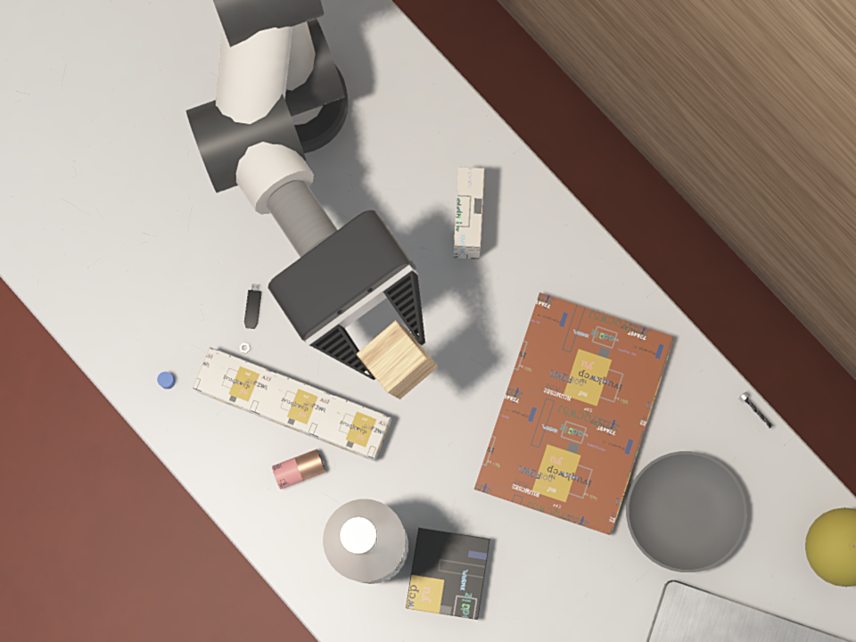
Longest side of the box at column 292, row 404 — how long?
=> 0.2 metres
From the camera, how far is the plug?
Options: 1.8 metres | 3.3 metres | 1.0 metres
=> 1.8 metres
